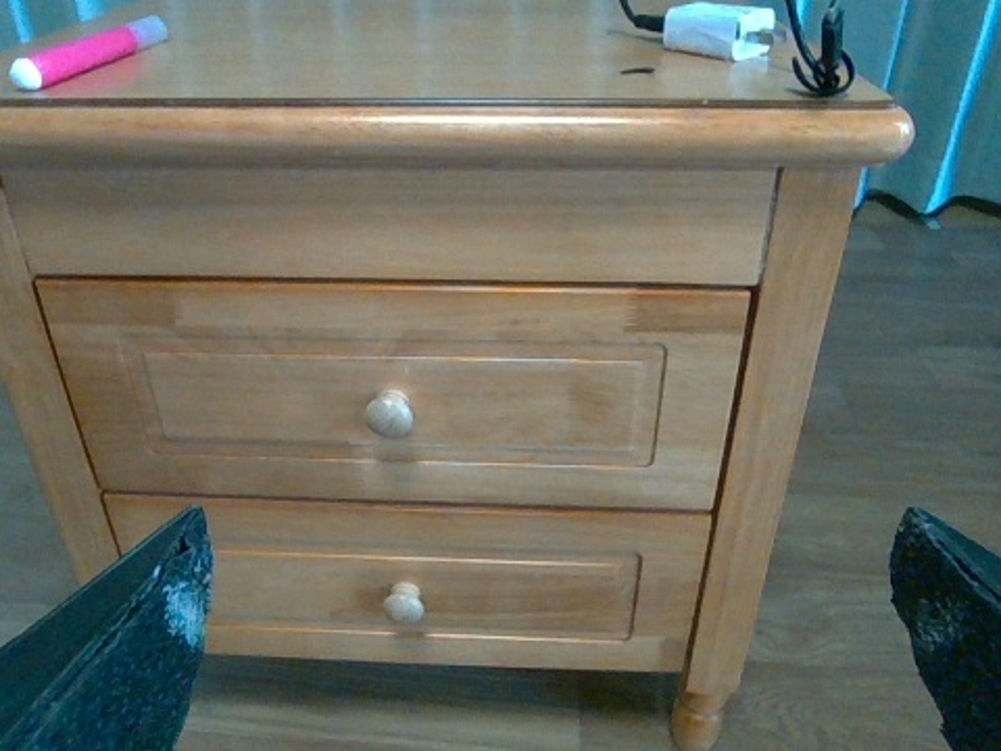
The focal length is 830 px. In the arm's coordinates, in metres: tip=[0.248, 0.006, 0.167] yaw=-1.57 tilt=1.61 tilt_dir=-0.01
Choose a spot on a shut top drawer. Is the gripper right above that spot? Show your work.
Shut top drawer: pixel (530, 407)
Going straight down, the gripper lands: below the picture
Gap right in the picture ≈ 0.021 m
Gap up in the picture ≈ 0.306 m
Picture right, in the arm's axes = (cos(yaw), sin(yaw)) = (cos(-1.57), sin(-1.57)) = (0.001, -1.000)
Picture up, in the arm's axes = (-sin(yaw), cos(yaw)) = (1.000, 0.001)
Move = gap right × picture right + gap up × picture up = 0.021 × (0.001, -1.000) + 0.306 × (1.000, 0.001) = (0.306, -0.021) m
New position = tip + move = (0.248, 0.006) + (0.306, -0.021) = (0.554, -0.015) m
Distance to move = √(0.306² + (-0.021)²) = 0.307 m
Lined up (within 0.02 m)? 0.307 ≥ 0.02, so no
